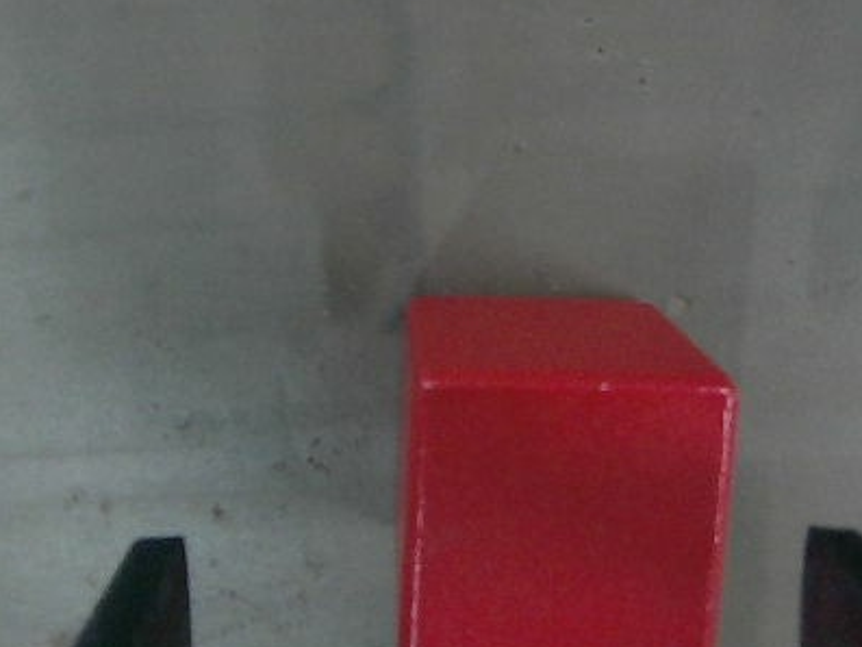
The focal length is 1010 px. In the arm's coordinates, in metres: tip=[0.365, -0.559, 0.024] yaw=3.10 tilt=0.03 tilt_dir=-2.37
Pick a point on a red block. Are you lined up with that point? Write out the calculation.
Red block: at (572, 424)
Spot straight below the gripper: (489, 554)
Gap right in the picture ≈ 0.012 m
Gap up in the picture ≈ 0.025 m
Picture right, in the arm's axes = (cos(yaw), sin(yaw)) = (cos(3.10), sin(3.10)) = (-0.999, 0.042)
Picture up, in the arm's axes = (-sin(yaw), cos(yaw)) = (-0.042, -0.999)
Move = gap right * picture right + gap up * picture up = 0.012 * (-0.999, 0.042) + 0.025 * (-0.042, -0.999) = (-0.013, -0.024) m
Target = tip + move = (0.365, -0.559) + (-0.013, -0.024) = (0.352, -0.583) m
Length of the move = sqrt((-0.013)^2 + (-0.024)^2) = 0.027 m
Lined up (within 0.02 m)? 0.027 >= 0.02, so no
